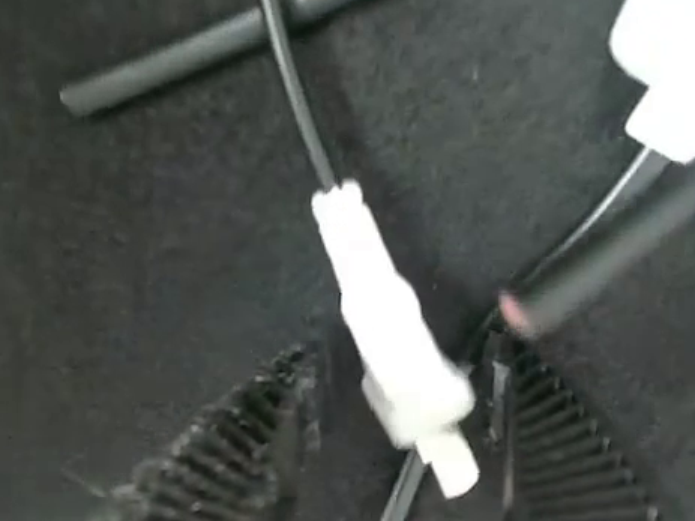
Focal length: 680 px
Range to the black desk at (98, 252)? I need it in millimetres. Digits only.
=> 121
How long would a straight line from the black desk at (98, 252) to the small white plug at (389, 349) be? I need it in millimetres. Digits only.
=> 54
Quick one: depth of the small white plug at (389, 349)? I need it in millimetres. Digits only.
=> 105
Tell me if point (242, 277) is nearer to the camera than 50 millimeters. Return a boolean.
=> False
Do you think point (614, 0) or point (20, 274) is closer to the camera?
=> point (614, 0)
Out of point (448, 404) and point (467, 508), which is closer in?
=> point (448, 404)
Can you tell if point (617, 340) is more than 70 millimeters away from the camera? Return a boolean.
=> True
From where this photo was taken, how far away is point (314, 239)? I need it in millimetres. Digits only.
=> 118
